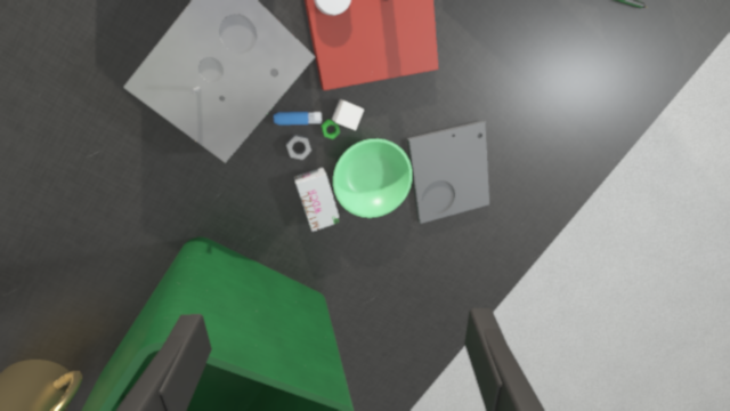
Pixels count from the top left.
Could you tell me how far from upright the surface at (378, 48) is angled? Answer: 90°.
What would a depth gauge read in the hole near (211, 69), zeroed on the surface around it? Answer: 0.004m.
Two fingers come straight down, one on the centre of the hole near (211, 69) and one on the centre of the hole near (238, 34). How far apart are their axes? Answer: 0.042m.
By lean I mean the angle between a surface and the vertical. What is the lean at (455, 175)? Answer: 90°.
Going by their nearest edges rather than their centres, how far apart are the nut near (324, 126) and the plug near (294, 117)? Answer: 0.005m.
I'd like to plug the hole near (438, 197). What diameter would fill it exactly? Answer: 0.050m.
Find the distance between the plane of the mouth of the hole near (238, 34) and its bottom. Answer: 0.004m.
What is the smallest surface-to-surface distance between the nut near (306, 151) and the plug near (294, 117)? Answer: 0.013m.
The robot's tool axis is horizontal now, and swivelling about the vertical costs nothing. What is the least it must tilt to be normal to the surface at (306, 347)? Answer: 0°.
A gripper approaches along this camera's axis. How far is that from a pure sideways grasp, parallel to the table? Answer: 65°.
